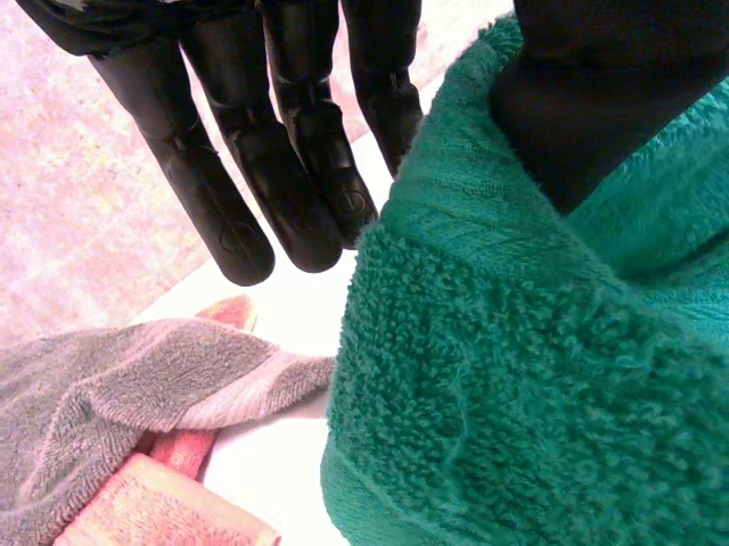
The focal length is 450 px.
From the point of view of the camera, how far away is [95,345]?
357mm

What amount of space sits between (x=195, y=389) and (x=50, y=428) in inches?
3.27

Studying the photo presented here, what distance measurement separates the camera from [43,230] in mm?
571

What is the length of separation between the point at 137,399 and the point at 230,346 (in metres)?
0.068

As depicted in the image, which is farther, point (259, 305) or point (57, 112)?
point (57, 112)

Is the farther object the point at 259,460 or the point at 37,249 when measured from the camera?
the point at 37,249

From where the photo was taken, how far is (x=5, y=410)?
315 millimetres

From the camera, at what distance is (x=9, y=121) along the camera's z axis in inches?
20.59

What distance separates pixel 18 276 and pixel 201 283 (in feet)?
0.744

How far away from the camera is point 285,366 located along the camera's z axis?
28.3 cm

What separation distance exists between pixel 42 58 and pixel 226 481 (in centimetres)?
54.1

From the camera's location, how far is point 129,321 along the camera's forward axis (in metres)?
0.651

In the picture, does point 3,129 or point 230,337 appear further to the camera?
point 3,129

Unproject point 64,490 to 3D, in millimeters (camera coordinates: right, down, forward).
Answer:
(-173, 123, 255)

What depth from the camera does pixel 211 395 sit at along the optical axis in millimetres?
282

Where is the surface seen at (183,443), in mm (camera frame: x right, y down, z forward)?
(-114, 105, 279)

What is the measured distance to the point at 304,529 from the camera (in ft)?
0.709

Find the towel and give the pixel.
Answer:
(548, 377)
